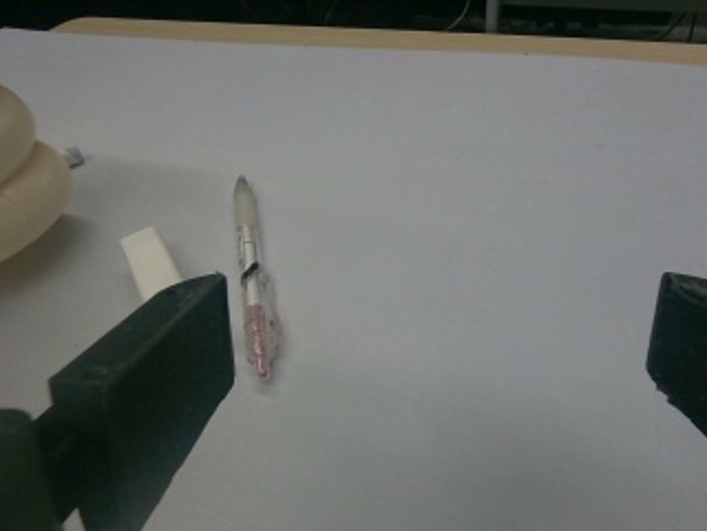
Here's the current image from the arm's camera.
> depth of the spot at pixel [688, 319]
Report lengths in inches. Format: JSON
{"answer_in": 3.0}
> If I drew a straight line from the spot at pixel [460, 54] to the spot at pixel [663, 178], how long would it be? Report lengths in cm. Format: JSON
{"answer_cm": 20.7}
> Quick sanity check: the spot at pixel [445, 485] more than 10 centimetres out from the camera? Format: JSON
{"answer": true}
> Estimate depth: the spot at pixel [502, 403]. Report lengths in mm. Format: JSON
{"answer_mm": 181}
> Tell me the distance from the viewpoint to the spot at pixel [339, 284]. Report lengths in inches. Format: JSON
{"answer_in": 9.3}
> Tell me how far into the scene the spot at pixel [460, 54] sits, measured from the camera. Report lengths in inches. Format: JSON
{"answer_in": 15.5}
